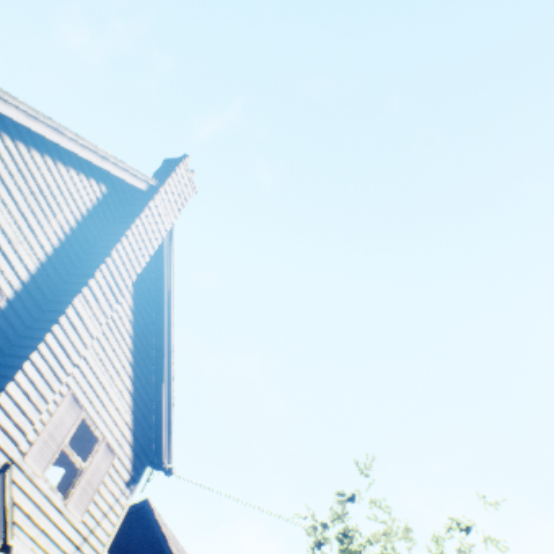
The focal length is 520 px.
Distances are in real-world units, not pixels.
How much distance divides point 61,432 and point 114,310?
2.89 m

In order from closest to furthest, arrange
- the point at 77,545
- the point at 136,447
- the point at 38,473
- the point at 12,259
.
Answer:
1. the point at 12,259
2. the point at 38,473
3. the point at 77,545
4. the point at 136,447

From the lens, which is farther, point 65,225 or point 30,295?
point 65,225

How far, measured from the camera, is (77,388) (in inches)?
408

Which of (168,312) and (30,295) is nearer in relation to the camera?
(30,295)

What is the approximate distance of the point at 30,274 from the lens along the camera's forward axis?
9.05 m

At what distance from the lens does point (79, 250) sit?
1028 cm

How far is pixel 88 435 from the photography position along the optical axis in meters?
13.1

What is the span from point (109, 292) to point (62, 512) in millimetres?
4565

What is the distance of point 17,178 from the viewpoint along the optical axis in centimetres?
870

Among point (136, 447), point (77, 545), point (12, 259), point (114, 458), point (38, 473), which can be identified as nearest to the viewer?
point (12, 259)

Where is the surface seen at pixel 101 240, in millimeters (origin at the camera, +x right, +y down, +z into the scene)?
(-3873, -794, 10849)

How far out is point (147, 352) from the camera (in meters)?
12.8

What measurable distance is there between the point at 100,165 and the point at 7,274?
3.02m

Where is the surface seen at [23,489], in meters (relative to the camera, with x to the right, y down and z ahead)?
(-4.74, 3.95, 9.05)

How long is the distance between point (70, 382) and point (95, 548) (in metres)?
3.95

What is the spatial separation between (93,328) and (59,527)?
13.4ft

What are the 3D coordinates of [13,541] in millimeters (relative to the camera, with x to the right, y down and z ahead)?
(-4831, 4828, 8866)

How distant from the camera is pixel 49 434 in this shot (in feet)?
31.5

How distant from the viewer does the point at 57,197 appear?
9.67m

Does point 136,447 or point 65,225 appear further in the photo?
point 136,447

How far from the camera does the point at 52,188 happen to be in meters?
9.53

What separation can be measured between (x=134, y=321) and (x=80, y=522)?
449 centimetres
